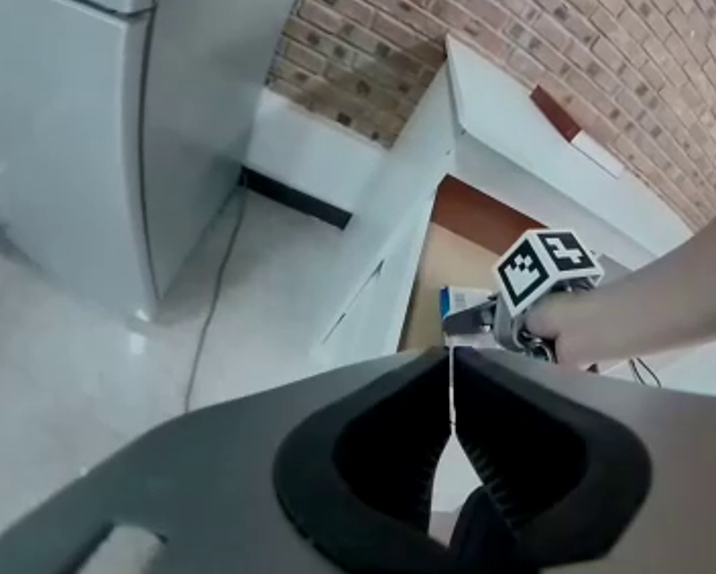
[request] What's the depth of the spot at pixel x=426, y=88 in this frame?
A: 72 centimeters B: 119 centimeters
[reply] A
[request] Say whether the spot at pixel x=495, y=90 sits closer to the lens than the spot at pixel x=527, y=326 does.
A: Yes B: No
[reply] B
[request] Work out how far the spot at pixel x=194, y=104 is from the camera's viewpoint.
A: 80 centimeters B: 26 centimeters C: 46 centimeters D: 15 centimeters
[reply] C
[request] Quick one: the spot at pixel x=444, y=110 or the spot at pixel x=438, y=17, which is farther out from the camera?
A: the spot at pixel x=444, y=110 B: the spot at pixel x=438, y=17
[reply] B
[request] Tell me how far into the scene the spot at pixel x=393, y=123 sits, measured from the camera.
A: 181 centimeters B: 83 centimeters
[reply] B
